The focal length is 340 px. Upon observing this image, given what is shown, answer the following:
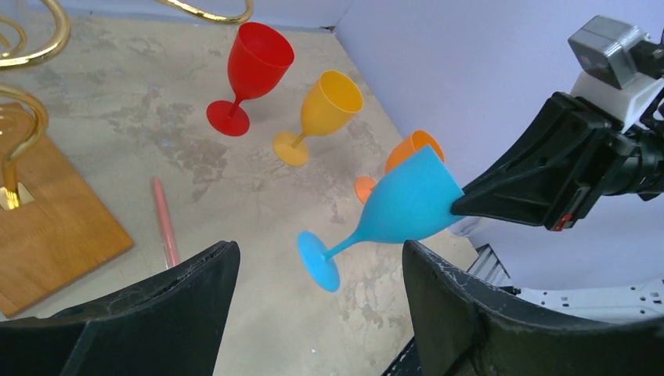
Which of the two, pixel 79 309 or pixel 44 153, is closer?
pixel 79 309

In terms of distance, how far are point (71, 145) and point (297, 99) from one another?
407mm

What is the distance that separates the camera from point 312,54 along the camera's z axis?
0.82 m

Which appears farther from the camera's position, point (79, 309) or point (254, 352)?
point (254, 352)

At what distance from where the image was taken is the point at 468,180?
2.766 feet

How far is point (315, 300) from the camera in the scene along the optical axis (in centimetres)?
51.3

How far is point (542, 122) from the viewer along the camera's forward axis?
27.4 centimetres

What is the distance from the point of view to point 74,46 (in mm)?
475

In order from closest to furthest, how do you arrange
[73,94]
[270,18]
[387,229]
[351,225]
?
[387,229] < [73,94] < [351,225] < [270,18]

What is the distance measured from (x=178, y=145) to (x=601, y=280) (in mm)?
881

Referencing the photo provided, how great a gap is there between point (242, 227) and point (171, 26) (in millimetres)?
395

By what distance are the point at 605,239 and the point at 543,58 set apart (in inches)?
15.66

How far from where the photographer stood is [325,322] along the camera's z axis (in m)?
0.51

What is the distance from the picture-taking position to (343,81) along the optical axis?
54.1 centimetres

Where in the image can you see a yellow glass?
[321, 113]

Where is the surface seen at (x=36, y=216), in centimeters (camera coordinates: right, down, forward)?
(-31.1, 2.6, 34.4)

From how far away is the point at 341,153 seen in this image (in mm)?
708

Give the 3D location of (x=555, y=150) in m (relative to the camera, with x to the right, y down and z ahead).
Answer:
(0.169, -0.032, 0.257)
